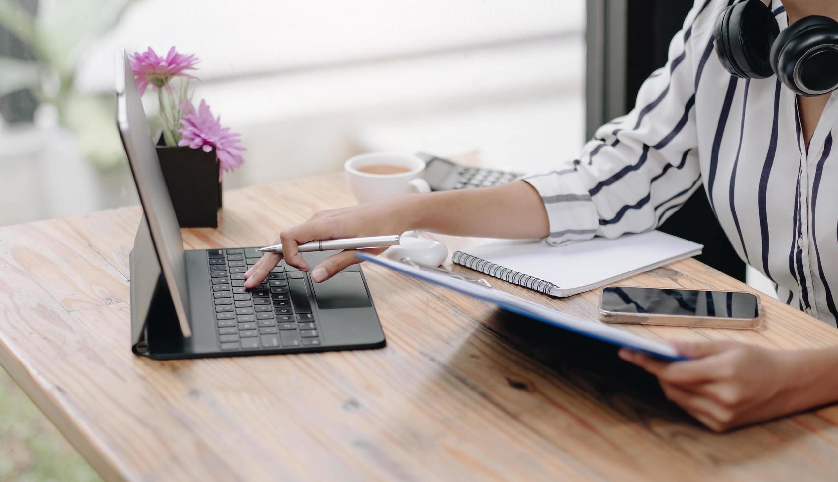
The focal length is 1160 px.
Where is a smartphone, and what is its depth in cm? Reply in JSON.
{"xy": [679, 306], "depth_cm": 101.1}
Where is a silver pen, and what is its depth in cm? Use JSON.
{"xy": [339, 245], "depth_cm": 106.5}
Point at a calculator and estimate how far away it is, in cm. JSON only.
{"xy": [461, 174], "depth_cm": 134.7}
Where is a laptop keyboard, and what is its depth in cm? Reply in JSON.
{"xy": [260, 304], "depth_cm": 102.1}
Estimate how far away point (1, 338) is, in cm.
98.0
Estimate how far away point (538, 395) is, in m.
0.906
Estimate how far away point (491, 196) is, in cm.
116.4
